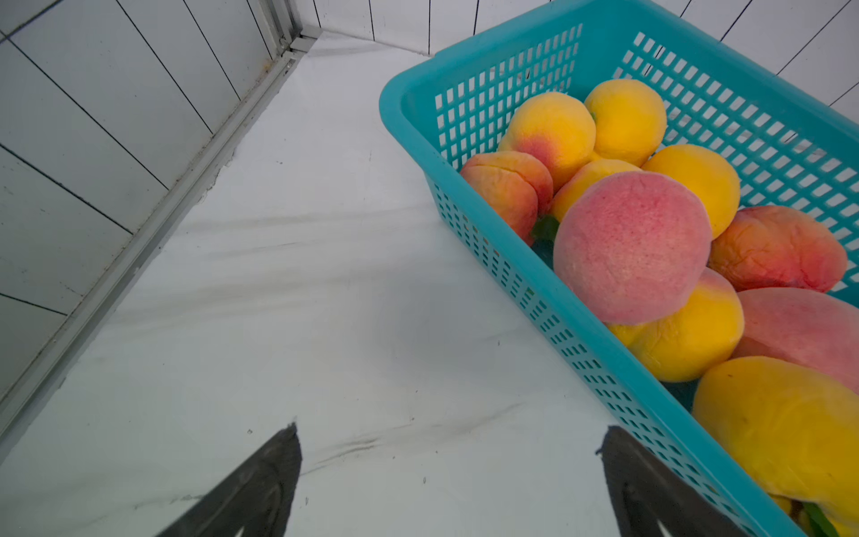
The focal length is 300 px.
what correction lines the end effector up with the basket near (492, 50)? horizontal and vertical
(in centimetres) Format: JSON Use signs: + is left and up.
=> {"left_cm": -3.5, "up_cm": 12.2}
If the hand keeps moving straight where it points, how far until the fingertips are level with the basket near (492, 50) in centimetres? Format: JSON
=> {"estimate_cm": 20.2}
